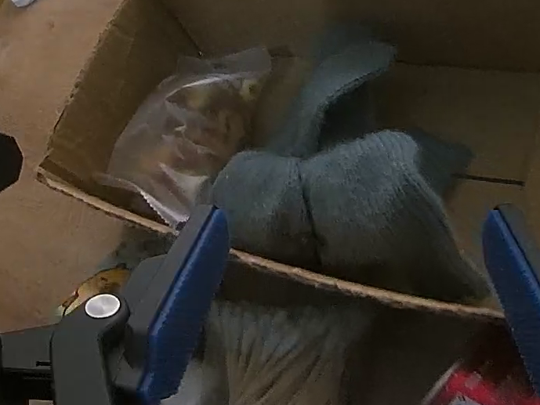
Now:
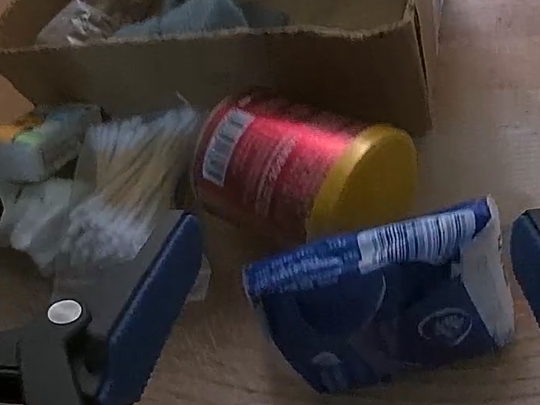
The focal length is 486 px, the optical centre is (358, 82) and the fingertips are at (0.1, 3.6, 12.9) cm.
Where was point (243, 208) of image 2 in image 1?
out of view
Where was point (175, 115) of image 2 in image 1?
[338, 319]
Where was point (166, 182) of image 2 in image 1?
out of view
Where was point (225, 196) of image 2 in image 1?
out of view
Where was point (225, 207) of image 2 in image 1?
out of view
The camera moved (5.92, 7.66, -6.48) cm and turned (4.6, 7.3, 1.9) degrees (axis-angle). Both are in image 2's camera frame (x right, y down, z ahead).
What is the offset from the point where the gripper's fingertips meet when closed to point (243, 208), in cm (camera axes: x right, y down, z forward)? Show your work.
In image 1: out of view, so can't triangulate
Estimated depth ~ 15.0 cm
Right of the camera ~ -3.7 cm
Down from the camera ~ 4.1 cm
From the fingertips = (right, down, depth) - fingertips = (-3.7, 4.1, 15.0) - (0.1, 3.6, 12.9) = (-3.8, 0.5, 2.1) cm
Between the fingers? no
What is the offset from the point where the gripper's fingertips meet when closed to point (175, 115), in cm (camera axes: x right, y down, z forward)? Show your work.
In image 1: (338, 319)
Lens distortion: large, but it mostly cancels out here
Without the rotation = (338, 319) rotated by (-4.6, -7.3, -1.9) degrees = (282, 375)
Parallax in y = 375 - 115 = 260 px
Pixels from centre = 375 - 82 = 293 px
Depth = (focal length * move down - pixels from centre * move ahead) / parallax = (486 * 7.66 - 293 * (-6.48)) / 260 = (3722.76 - (-1898.64)) / 260 = 5621.4 / 260 = 21.6 cm
Right of the camera ~ -8.6 cm
Down from the camera ~ 1.5 cm
From the fingertips = (right, down, depth) - fingertips = (-8.6, 1.5, 21.6) - (0.1, 3.6, 12.9) = (-8.7, -2.1, 8.7) cm
Between the fingers? no
